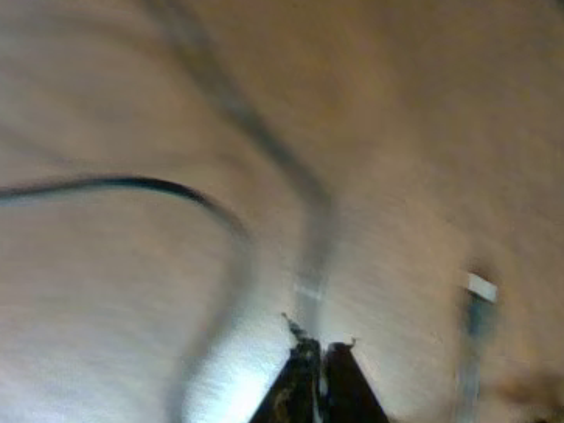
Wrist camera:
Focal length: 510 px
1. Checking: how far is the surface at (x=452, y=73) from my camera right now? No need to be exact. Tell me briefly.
153 mm, roughly.
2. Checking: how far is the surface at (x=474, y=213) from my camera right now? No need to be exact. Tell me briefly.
173 mm, roughly.
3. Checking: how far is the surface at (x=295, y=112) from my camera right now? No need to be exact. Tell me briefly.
160 mm, roughly.
